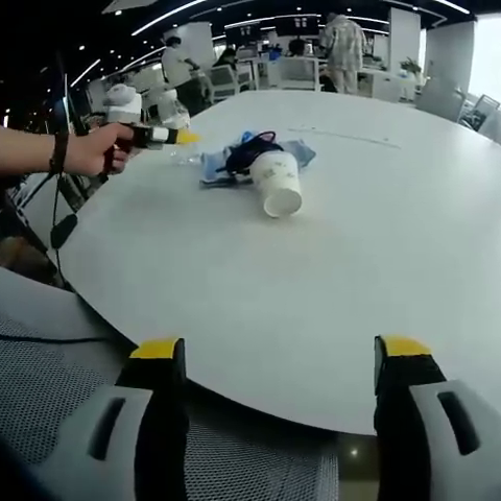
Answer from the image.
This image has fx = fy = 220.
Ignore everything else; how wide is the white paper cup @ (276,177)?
57 mm
